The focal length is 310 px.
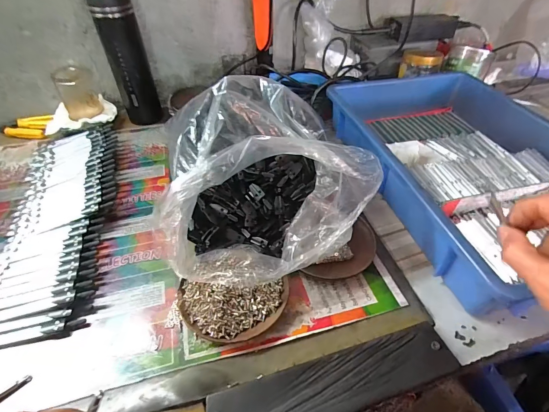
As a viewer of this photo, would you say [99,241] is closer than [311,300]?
No

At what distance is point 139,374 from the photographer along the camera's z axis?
0.938ft

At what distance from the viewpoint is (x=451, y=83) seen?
0.610 m

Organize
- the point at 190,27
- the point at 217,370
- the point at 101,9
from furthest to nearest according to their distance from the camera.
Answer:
the point at 190,27 → the point at 101,9 → the point at 217,370

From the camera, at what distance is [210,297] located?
315 millimetres

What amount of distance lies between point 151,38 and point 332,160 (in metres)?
0.460

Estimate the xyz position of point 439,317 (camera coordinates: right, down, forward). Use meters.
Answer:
(0.176, 0.120, 0.334)

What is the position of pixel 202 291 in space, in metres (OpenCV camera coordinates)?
(-0.074, 0.088, 0.321)

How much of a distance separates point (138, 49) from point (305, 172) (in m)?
0.374

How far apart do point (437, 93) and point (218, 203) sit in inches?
20.24

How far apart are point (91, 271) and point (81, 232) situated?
6.0cm

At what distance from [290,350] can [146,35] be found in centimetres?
57.0

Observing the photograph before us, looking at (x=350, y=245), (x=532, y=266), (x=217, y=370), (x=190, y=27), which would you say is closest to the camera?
(x=532, y=266)

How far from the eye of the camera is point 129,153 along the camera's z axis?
530 millimetres

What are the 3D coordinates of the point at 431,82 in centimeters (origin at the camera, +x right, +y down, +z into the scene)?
(30.8, -24.4, 61.4)

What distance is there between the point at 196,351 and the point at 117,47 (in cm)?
47.5

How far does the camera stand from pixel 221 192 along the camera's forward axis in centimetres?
37.8

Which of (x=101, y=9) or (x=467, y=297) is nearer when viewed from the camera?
(x=467, y=297)

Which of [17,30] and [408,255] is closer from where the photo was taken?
[408,255]

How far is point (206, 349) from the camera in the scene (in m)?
0.304

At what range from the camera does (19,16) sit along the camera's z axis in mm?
487

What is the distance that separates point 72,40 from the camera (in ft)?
1.745

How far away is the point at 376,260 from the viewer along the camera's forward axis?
0.380 metres
